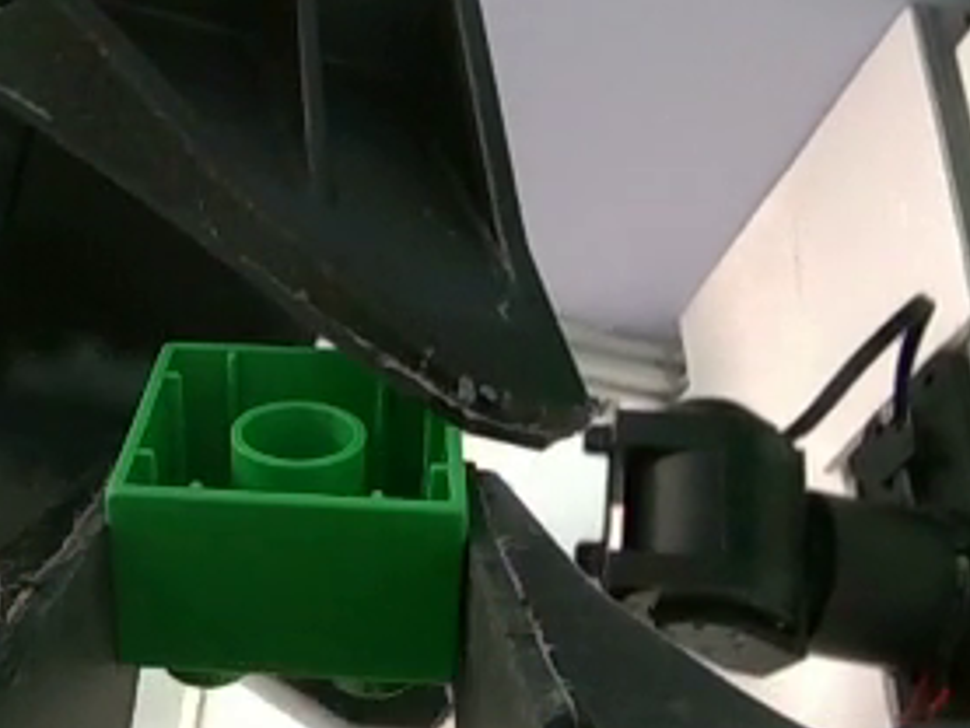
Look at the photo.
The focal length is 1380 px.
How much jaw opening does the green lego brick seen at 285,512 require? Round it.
3 centimetres
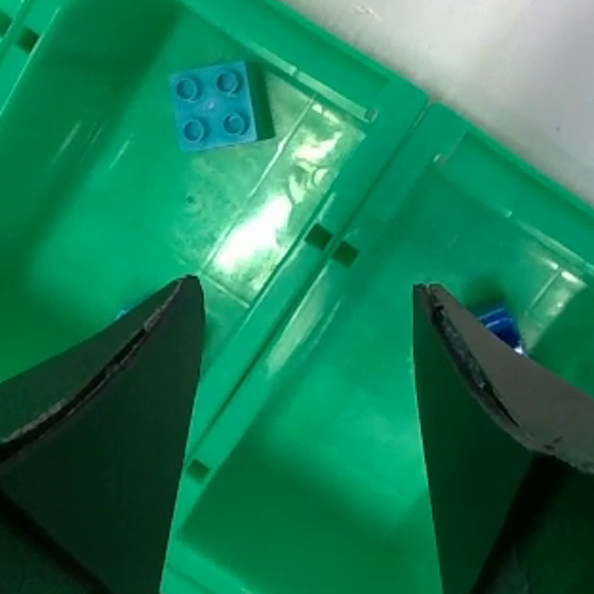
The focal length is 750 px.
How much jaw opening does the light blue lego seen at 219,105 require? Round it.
3 centimetres
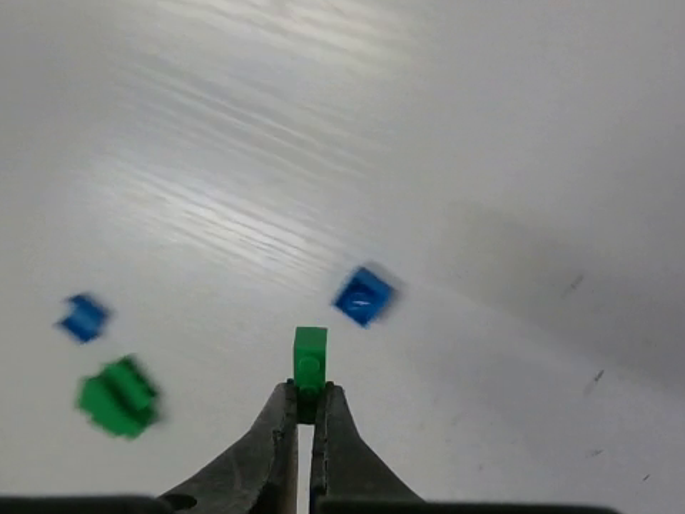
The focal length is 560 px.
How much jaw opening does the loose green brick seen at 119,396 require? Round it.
3 centimetres
